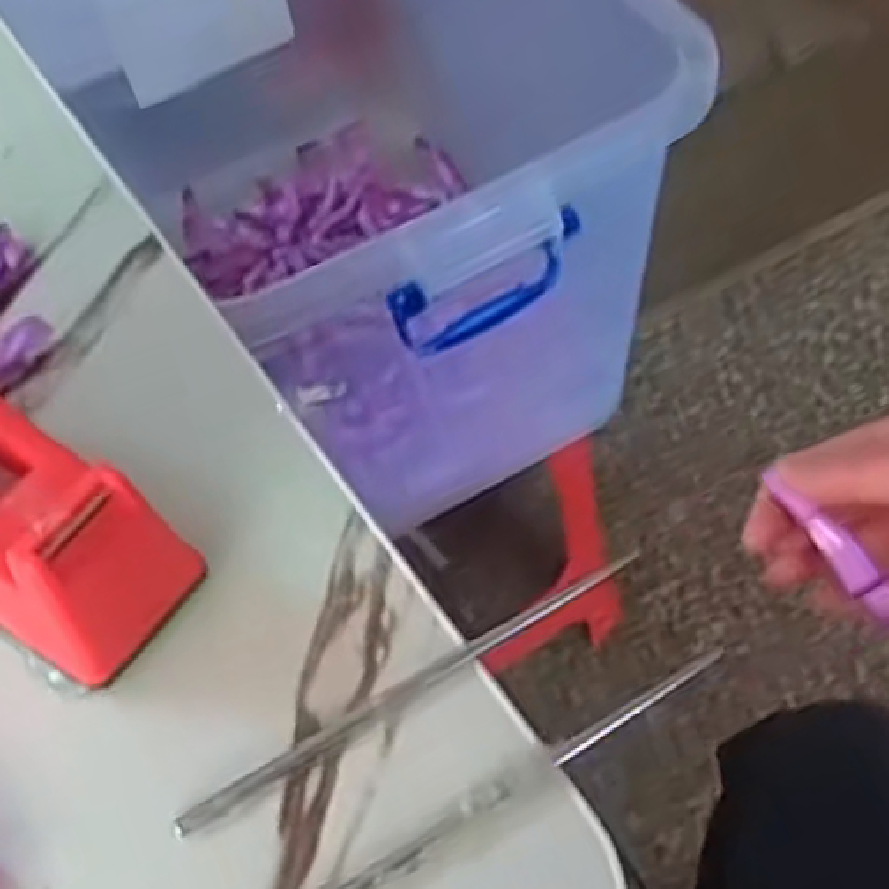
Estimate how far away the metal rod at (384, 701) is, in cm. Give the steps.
Edges: (176, 833), (636, 554)
Actual span ≈ 18.5 cm
Span in the image = √((636 − 176)² + (833 − 554)²) = 538 px
Focal length ≈ 1090 px
Distance from the camera = focal length × actual span ÷ span in the image = 1090 × 18.5 ÷ 538 = 37.5 cm
